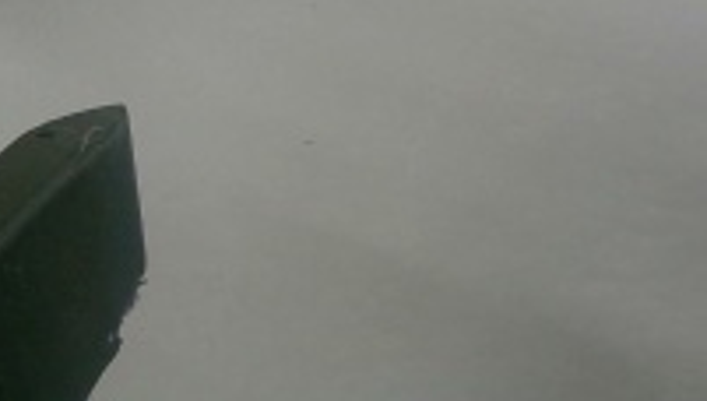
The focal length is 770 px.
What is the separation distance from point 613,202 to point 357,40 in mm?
65

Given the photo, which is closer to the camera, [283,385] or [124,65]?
[283,385]

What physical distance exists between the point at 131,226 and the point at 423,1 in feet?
0.322

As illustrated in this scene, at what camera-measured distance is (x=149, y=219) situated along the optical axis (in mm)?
153

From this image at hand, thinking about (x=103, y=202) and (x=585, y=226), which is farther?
(x=585, y=226)

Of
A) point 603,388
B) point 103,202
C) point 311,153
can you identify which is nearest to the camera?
point 103,202

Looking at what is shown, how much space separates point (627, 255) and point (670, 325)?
14 millimetres

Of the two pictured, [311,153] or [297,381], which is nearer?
[297,381]

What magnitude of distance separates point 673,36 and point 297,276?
0.093m

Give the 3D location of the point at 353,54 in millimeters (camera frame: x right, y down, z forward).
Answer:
(0, -32, 165)

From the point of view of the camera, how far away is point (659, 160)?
145 millimetres

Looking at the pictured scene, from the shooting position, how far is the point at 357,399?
0.131 m

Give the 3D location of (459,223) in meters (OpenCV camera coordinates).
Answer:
(0.020, 0.004, 0.144)

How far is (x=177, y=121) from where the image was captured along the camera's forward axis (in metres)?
0.163

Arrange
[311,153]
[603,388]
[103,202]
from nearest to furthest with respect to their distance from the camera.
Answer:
[103,202]
[603,388]
[311,153]

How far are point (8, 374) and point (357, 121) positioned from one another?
0.320 ft

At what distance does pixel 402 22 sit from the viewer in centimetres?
16.8

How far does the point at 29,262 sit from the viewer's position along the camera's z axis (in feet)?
0.241

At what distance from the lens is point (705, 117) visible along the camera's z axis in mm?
148

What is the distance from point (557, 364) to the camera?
5.11 inches

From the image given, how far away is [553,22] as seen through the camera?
0.163 metres

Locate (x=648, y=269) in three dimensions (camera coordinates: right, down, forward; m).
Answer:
(0.053, 0.012, 0.135)

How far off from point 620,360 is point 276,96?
0.281ft
